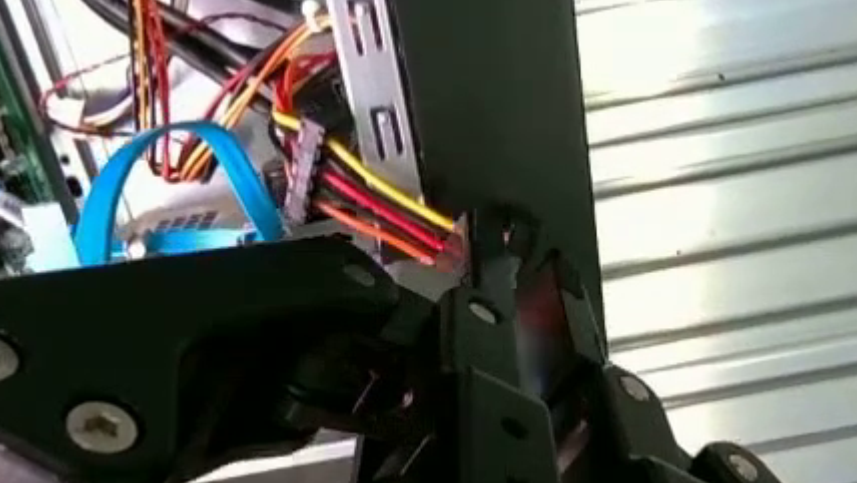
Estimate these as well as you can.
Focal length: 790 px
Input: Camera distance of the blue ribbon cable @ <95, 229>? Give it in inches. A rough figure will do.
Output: 6 inches.
